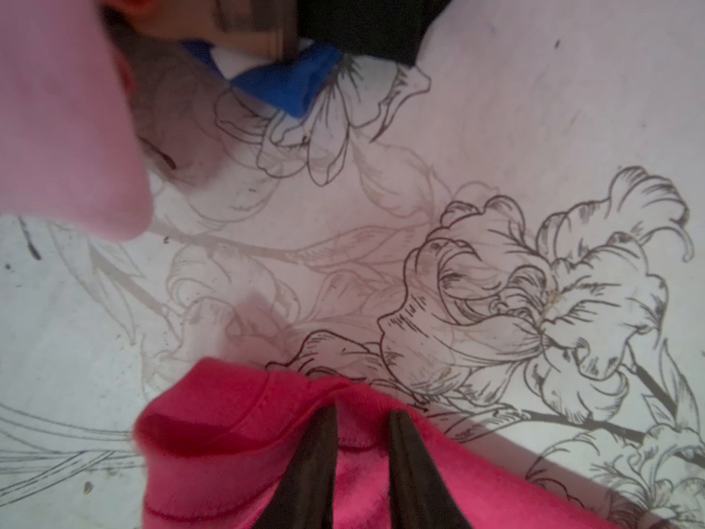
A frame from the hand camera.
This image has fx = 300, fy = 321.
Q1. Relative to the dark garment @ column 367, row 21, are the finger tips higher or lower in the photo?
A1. Lower.

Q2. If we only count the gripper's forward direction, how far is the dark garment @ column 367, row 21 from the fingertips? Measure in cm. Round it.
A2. 2 cm.

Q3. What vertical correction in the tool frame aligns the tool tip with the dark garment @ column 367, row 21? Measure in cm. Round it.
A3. 10 cm up.

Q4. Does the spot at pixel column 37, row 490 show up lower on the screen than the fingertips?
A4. Yes.

